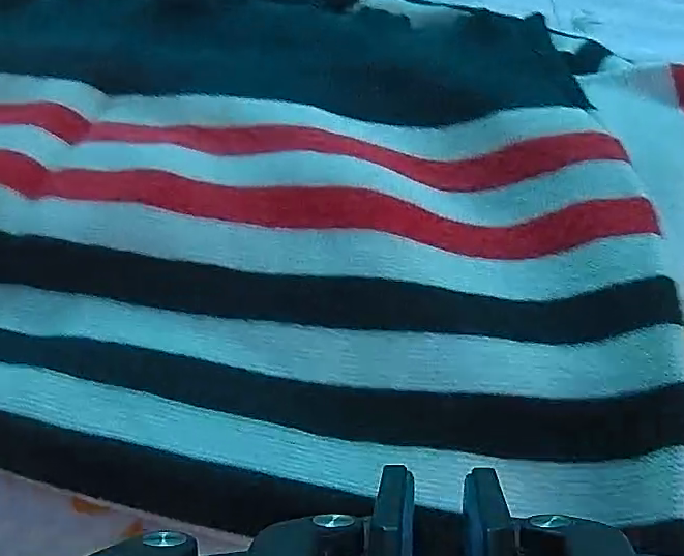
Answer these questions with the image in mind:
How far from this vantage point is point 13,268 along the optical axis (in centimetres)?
24.0

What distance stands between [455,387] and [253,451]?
0.058 m

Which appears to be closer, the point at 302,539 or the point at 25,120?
the point at 302,539

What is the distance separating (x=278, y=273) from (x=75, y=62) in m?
0.157

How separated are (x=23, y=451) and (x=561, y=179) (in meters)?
0.187

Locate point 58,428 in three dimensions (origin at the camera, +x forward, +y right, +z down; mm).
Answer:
(202, -79, 41)

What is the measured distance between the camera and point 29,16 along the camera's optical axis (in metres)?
0.352

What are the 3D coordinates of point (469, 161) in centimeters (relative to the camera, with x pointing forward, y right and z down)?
(26.5, 4.4, -4.1)

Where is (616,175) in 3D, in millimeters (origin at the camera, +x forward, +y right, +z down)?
(242, 90, -34)

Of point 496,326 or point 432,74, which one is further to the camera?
point 432,74

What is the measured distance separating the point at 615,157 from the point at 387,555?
193 mm

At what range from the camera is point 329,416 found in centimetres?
20.4

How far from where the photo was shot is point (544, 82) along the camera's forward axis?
0.292 m

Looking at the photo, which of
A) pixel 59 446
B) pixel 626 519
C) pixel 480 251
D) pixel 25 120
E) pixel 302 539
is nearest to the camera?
pixel 302 539

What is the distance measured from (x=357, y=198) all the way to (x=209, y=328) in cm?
6.2

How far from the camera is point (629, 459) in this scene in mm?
183

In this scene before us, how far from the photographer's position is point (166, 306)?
0.228 meters

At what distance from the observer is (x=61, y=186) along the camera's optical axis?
0.254m

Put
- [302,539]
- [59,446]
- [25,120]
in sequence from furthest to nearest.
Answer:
[25,120] → [59,446] → [302,539]

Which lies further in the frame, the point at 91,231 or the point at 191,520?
the point at 91,231

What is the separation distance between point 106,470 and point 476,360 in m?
0.106

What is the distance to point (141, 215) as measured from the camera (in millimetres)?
245

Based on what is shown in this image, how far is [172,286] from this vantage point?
0.232m
